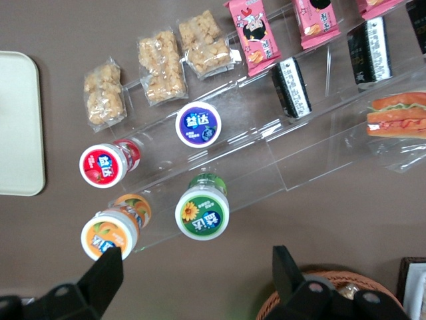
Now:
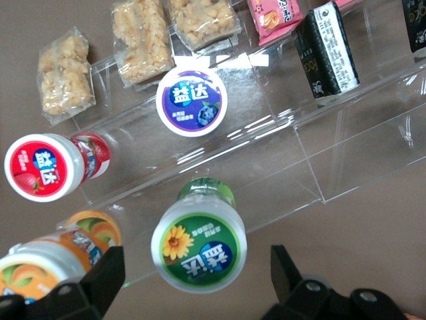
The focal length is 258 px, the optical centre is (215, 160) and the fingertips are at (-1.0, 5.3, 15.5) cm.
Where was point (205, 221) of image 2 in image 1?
[205, 199]
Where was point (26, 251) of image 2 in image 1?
[105, 215]
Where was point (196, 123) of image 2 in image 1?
[201, 139]
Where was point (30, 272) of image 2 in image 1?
[108, 226]
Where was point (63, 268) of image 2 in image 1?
[125, 225]
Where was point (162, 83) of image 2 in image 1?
[179, 113]
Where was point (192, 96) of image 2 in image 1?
[198, 122]
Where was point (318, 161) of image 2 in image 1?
[283, 164]
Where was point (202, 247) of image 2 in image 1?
[203, 214]
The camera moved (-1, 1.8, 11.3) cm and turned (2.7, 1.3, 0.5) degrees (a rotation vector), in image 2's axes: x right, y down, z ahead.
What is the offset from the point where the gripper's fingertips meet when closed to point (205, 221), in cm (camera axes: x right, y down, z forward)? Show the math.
Match in image 1: (205, 199)
Lens distortion: small
Without the rotation = (205, 199) rotated by (-2.7, -1.3, -0.5) degrees = (199, 212)
Disparity in y = 212 - 221 = -9 px, too small to triangulate
Depth by eye: about 14.1 cm
Right of the camera = (x - centre x) * depth / focal length = (205 - 215) * 14.1 / 258 = -0.5 cm
Down from the camera = (y - centre y) * depth / focal length = (221 - 160) * 14.1 / 258 = 3.3 cm
Offset = (right, down, depth) - fingertips = (-0.5, 3.3, 14.1) - (-1.0, 5.3, 15.5) = (0.5, -2.0, -1.4) cm
Would closing now pinch that exact spot? no
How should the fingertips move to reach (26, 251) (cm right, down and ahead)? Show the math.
Match in image 1: (105, 215)
Lens distortion: small
Without the rotation = (105, 215) rotated by (-2.7, -1.3, -0.5) degrees = (97, 229)
Disparity in x = 97 - 26 = 71 px
Pixels from centre = 97 - 215 = -118 px
Depth = (focal length * move right - pixels from centre * move ahead) / disparity = (258 * (-1) - (-118) * 11.3) / 71 = (-258 - (-1333.4)) / 71 = 1075.4 / 71 = 15.1 cm
Right of the camera: about -11.2 cm
Down from the camera: about 5.4 cm
Offset = (right, down, depth) - fingertips = (-11.2, 5.4, 15.1) - (-1.0, 5.3, 15.5) = (-10.2, 0.1, -0.4) cm
Would closing now pinch that exact spot? no
